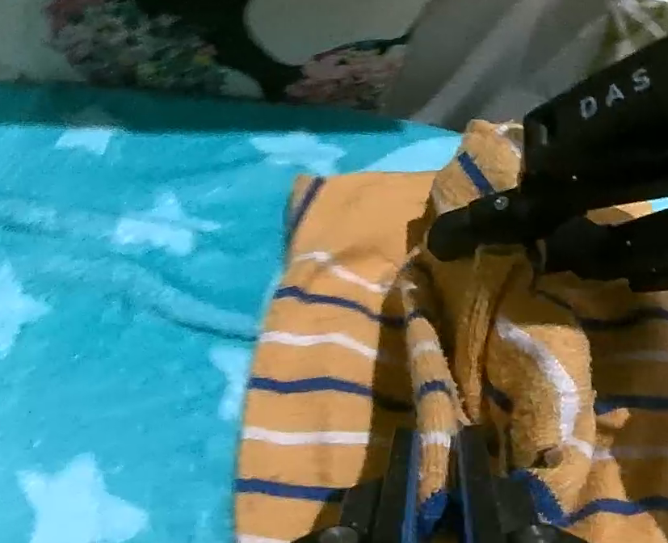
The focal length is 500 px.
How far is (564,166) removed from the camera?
112mm

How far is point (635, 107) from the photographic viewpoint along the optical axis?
85 millimetres

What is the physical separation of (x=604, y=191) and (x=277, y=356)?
13.6 centimetres

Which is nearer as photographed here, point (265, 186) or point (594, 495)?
point (594, 495)

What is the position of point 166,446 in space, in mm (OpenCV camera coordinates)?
(-71, 68, 186)

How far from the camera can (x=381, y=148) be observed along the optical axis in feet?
1.072

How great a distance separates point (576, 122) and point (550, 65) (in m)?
0.302

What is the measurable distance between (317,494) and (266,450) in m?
0.025

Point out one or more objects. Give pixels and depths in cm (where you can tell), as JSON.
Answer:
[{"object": "yellow striped sweater", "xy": [333, 385], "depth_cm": 19.0}, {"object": "teal star-printed blanket", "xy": [2, 296]}]

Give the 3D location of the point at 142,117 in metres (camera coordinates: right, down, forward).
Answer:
(-0.131, -0.102, 0.305)

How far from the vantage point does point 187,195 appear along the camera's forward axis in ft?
0.885

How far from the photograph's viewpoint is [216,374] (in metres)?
0.210

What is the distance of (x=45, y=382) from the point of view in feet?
0.630

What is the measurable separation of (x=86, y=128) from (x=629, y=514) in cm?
36.0

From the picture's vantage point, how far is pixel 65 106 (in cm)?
30.3

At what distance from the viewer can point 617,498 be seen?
135mm

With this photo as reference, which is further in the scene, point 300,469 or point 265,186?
point 265,186

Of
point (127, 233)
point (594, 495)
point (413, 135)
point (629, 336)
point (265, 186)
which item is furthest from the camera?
point (413, 135)
